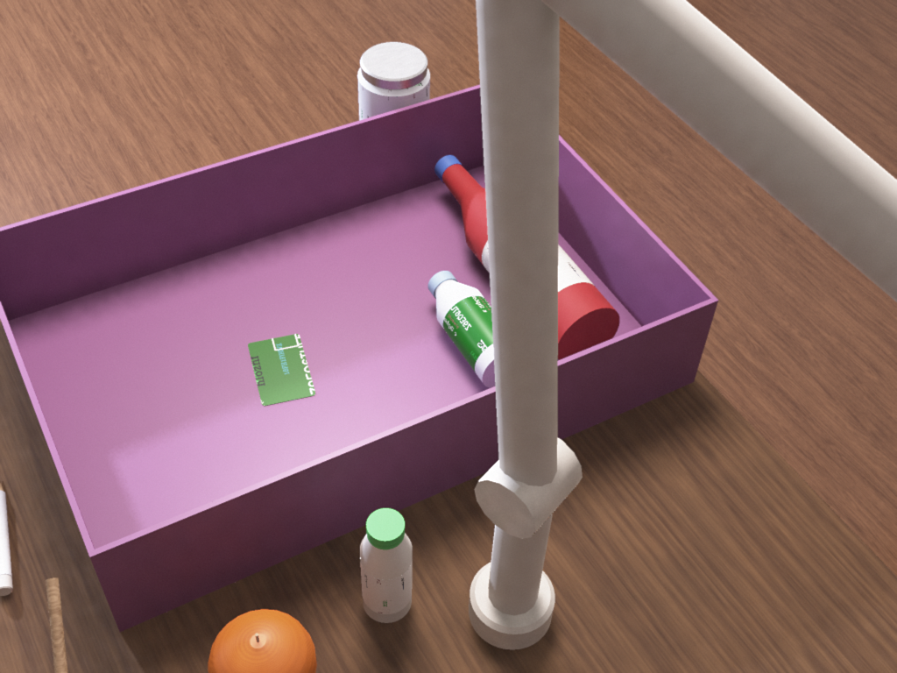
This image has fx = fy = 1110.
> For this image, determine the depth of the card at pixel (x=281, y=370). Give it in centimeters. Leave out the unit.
112.4
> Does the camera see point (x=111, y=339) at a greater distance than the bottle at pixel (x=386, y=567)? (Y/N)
Y
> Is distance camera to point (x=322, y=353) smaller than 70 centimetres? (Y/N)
N
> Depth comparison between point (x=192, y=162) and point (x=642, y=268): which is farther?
point (x=192, y=162)
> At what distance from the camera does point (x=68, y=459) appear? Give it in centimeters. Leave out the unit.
104.4
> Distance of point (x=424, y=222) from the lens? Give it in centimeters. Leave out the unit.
128.2
